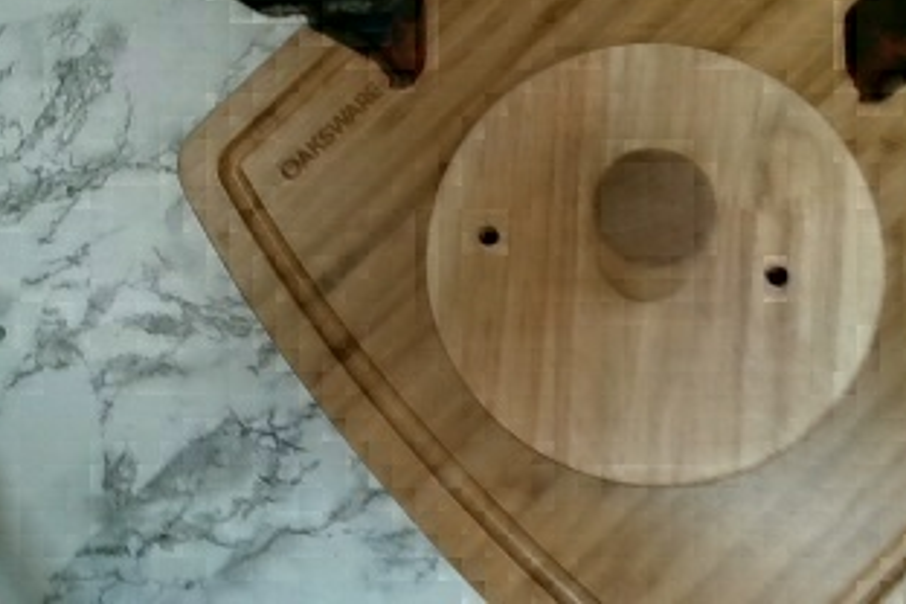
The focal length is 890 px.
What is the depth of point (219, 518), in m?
0.33
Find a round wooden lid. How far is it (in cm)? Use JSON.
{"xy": [657, 233], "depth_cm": 21.9}
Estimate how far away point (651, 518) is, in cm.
29.3
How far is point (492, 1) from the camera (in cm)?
33.7
